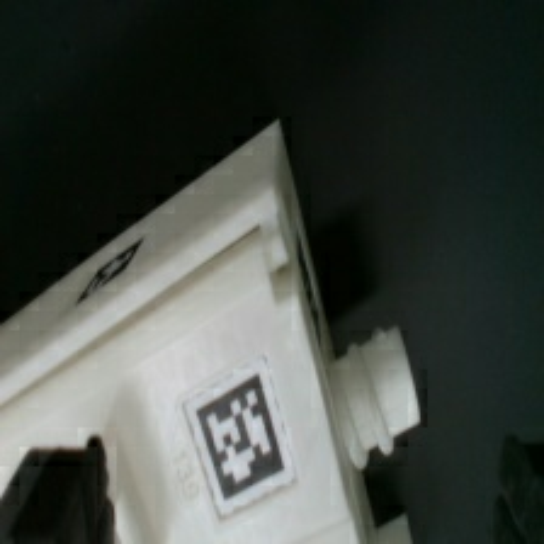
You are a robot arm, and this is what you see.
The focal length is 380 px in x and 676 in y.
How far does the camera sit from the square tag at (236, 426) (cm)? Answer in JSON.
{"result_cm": 11.2}
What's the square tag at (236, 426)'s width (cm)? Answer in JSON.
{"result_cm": 2.5}
